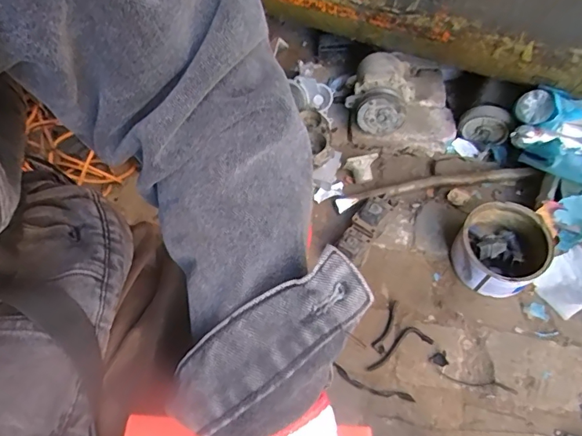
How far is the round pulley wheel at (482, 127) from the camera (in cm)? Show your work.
Opposite edges: (458, 124), (514, 124)
Real size ≈ 12.3 cm
Size in the image = 514 − 458 = 56 px
Focal length ≈ 460 px
Depth = focal length × real size ÷ size in the image = 460 × 12.3 ÷ 56 = 101.0 cm
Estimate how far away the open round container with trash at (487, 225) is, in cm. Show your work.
Opposite edges: (450, 249), (554, 249)
Real size ≈ 19.1 cm
Size in the image = 554 − 450 = 104 px
Depth = focal length × real size ÷ size in the image = 460 × 19.1 ÷ 104 = 84.5 cm
